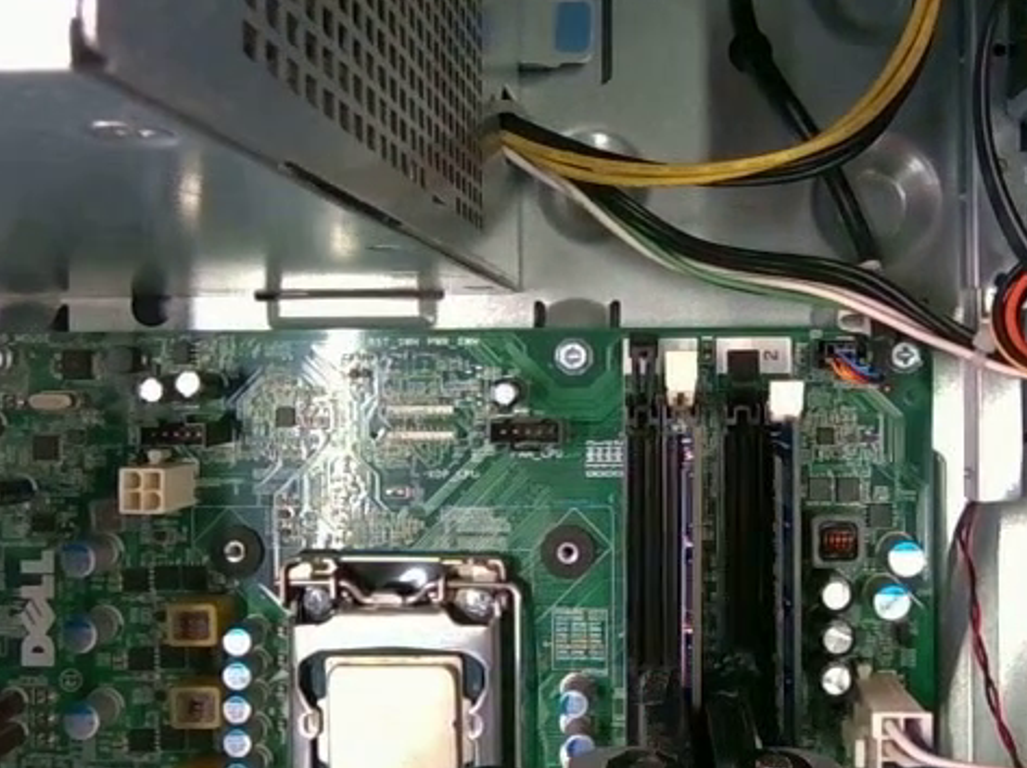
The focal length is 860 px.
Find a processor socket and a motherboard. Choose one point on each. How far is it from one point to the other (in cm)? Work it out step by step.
Processor socket: pixel (404, 638), depth ≈ 18.5 cm
Motherboard: pixel (279, 580), depth ≈ 19.0 cm
Difference in the image plane ≈ 3.1 cm
Depth difference = 19.0 - 18.5 = 0.5 cm
Straight-line distance = √(difference in the image plane² + depth difference²) = √(3.1² + 0.5²) = 3.1 cm
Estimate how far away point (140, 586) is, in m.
0.192
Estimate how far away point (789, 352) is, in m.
0.188
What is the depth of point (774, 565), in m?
0.176
